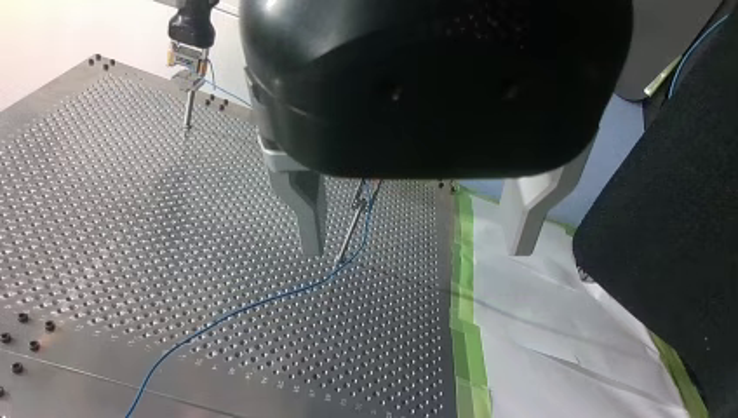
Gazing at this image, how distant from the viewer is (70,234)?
2.350 ft

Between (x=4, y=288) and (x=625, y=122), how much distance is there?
1.474 meters

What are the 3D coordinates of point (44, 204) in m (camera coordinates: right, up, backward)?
(-0.462, 0.029, -0.741)

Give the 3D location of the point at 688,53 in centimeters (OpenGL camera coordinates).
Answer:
(82.4, 45.3, -139.4)

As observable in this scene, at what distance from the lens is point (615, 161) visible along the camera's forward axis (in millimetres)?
1420

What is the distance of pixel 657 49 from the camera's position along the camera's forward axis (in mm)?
1440

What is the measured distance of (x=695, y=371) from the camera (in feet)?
3.196

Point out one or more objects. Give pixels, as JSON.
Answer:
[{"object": "cable", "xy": [261, 303]}]

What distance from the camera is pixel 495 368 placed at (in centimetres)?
79.6

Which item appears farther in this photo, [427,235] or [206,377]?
[427,235]

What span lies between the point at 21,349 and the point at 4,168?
1.099 feet

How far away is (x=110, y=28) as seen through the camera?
146.4cm

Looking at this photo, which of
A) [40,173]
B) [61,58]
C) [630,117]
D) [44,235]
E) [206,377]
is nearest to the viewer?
[206,377]

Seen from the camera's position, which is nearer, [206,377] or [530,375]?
[206,377]

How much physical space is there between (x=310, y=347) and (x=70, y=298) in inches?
11.73

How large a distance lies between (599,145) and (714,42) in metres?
0.524

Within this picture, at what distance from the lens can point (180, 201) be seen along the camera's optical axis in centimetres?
84.3

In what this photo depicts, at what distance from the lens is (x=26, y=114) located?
881mm
